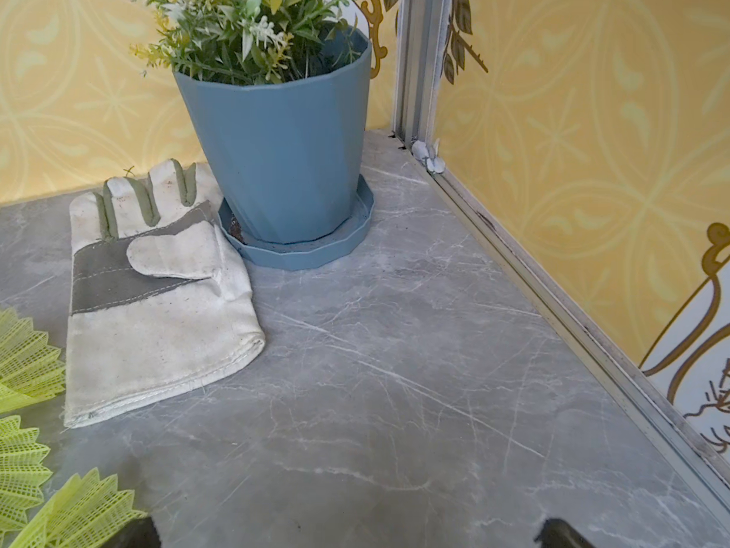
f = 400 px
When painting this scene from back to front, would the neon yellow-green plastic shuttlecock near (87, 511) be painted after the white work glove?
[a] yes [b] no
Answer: [a] yes
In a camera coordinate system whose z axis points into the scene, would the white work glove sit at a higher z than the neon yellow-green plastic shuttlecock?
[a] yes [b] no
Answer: [a] yes
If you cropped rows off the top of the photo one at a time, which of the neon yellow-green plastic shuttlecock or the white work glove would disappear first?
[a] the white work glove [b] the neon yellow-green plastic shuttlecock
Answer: [a] the white work glove
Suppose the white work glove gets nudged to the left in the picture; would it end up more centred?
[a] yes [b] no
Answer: [b] no
